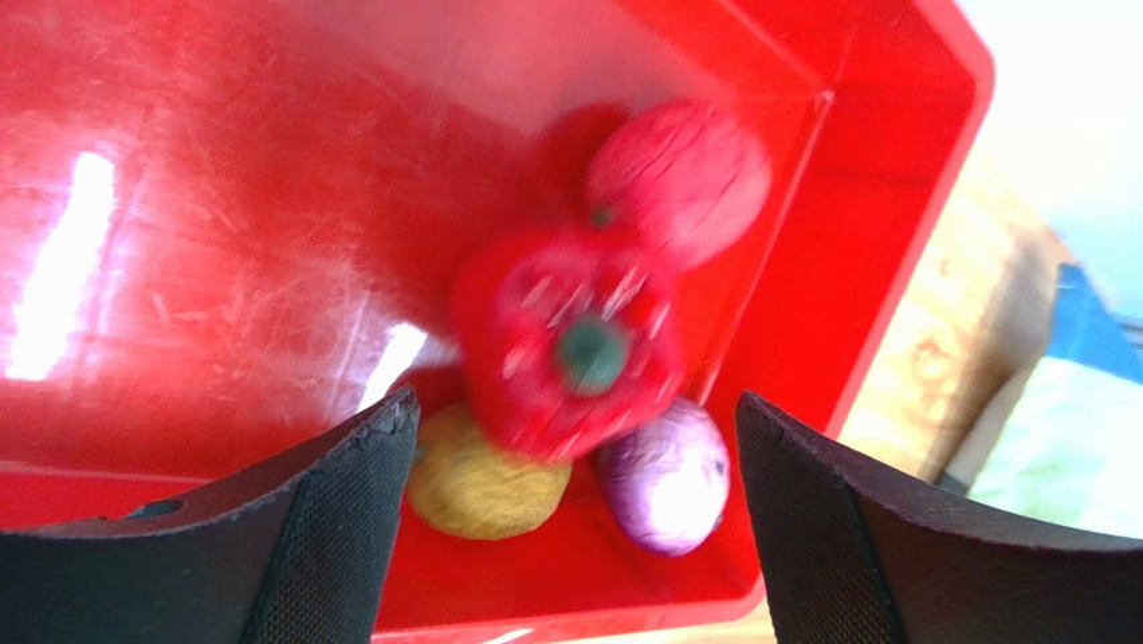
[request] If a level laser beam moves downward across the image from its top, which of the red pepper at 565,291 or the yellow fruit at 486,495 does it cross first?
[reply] the red pepper
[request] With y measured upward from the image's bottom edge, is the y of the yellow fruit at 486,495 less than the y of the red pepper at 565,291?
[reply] yes
